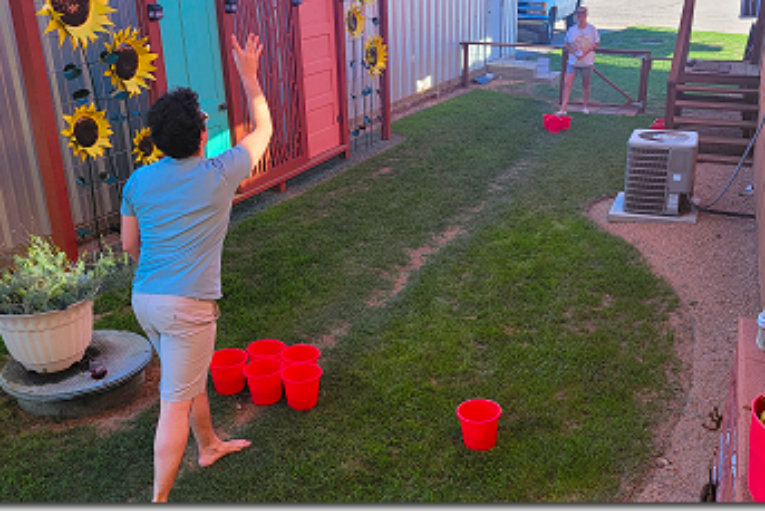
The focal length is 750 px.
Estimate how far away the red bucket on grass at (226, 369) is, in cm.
448.0
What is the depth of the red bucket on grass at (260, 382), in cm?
435.9
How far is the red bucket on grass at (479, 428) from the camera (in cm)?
393.8
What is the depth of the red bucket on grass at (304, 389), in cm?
428.9
